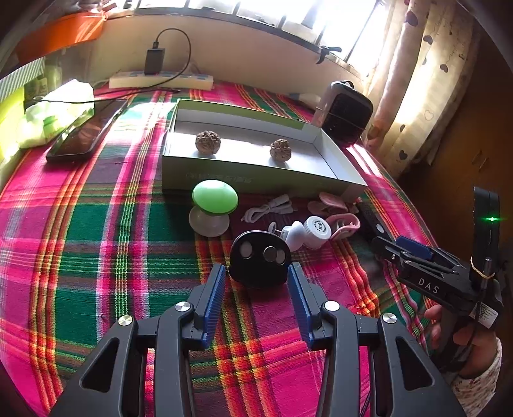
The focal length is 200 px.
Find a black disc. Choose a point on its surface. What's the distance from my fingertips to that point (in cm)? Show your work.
Where the fingertips would meet: at (256, 269), depth ≈ 13.1 cm
Black disc: at (260, 257), depth ≈ 13.2 cm
Ahead = object depth - fingertip depth = 13.2 - 13.1 = 0.1 cm
Right of the fingertips ≈ 0.3 cm
Down from the fingertips ≈ -0.9 cm
Total distance = sqrt(ahead^2 + right^2 + down^2) = sqrt(0.1^2 + 0.3^2 + (-0.9)^2) = 1.0 cm
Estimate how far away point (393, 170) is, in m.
0.817
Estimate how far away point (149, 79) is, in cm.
30.9
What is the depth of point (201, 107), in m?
0.236
